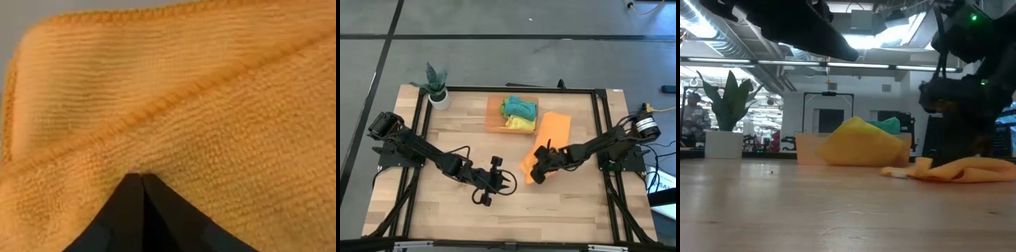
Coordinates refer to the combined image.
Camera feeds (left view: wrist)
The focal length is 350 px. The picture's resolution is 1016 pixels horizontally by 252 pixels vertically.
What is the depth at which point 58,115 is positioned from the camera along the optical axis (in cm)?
10.0

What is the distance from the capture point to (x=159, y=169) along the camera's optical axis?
10.0cm

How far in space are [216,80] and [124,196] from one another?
4.4cm

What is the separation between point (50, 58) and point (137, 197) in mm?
50

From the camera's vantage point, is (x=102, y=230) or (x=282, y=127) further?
(x=282, y=127)

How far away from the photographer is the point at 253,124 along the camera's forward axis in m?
0.102

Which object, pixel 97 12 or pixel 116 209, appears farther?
pixel 97 12

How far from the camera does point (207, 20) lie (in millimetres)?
106

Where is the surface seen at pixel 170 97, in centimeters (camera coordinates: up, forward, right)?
(0.8, 10.2, 0.0)

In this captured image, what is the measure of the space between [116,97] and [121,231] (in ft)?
0.157

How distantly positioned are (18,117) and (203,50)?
0.059 m

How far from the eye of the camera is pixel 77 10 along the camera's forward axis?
0.326ft

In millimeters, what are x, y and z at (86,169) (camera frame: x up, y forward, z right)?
(-13, 99, -24)

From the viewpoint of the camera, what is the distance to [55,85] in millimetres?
100

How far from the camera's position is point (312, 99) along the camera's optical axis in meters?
0.104

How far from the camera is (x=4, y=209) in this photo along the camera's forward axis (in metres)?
0.097

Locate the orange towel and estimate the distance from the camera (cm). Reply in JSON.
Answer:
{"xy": [201, 152], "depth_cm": 10.1}
